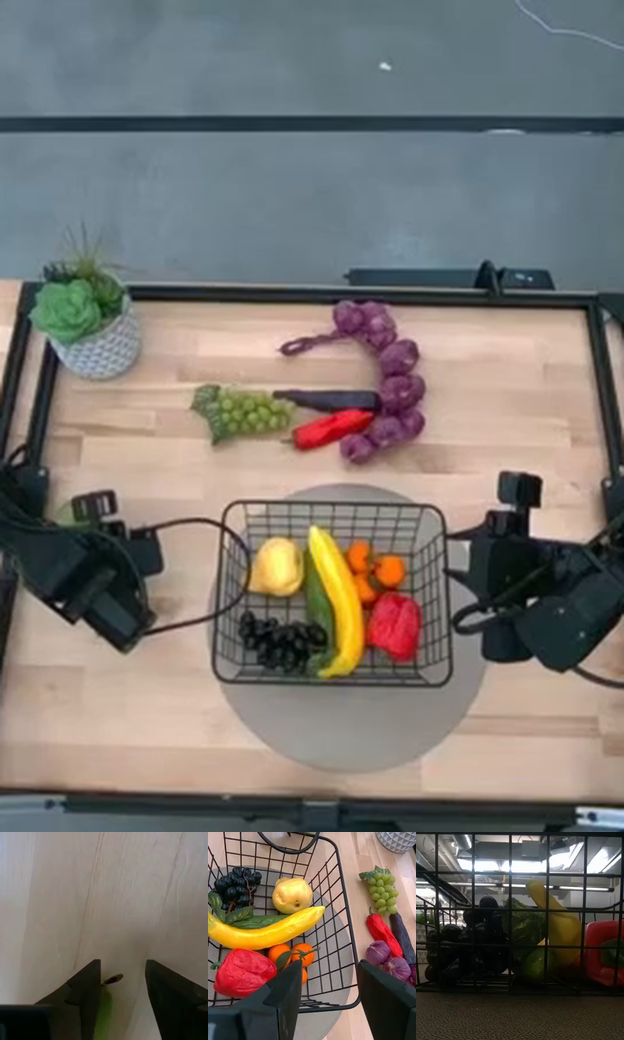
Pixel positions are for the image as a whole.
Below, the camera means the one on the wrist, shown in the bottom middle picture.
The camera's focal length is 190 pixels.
Do we move right or left to line up with the red pepper near <244, 972>?
Left
Give me the range from the camera to the yellow-green pear near <292, 894>.
About 0.334 m
Camera frame question: should the TCP go up or down to point at the red pepper near <244, 972>?
Down
distance gripper fingertips→the green cucumber near <258, 920>?
About 0.227 m
Does the yellow-green pear near <292, 894> lie left or right of the jaws?
Left
From the fingertips, how far forward (along the gripper axis) is the red pepper near <244, 972>?
About 0.121 m
